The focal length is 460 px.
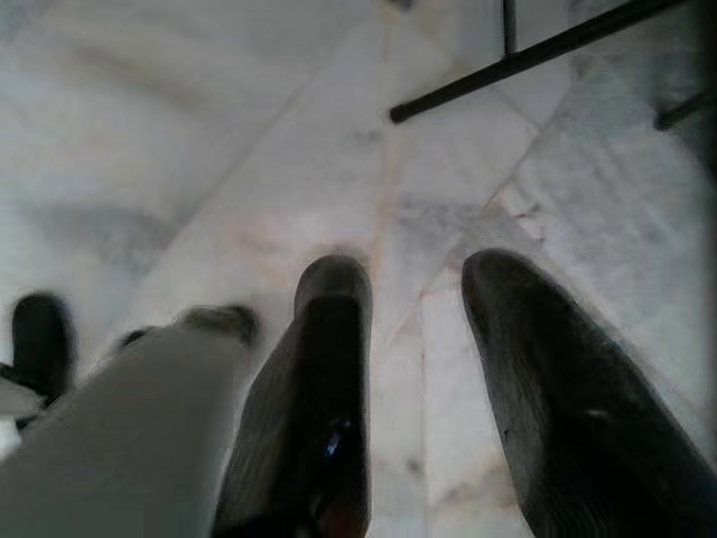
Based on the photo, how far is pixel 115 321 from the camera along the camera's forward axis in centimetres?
59.1

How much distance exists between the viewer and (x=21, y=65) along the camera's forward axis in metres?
0.599

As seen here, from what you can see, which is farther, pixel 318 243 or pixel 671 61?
pixel 671 61

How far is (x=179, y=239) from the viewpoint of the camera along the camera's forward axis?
23.59 inches

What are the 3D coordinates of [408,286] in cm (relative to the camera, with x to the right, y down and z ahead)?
(7.0, 3.1, 63.2)

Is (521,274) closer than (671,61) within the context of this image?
Yes

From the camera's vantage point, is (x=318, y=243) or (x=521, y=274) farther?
(x=318, y=243)

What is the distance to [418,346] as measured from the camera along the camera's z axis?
0.630m

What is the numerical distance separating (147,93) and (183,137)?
0.263 feet

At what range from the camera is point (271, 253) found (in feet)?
1.972

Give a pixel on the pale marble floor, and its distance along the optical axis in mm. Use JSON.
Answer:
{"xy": [281, 146], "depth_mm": 621}

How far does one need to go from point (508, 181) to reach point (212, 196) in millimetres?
406

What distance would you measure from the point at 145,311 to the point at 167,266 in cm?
6.5

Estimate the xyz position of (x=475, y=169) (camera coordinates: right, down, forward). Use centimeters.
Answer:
(16.8, -13.4, 64.5)

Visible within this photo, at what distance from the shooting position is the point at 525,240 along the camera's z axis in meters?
0.643

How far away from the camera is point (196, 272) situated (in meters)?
0.594

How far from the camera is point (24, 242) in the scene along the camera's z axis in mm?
577

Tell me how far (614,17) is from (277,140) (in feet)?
1.346
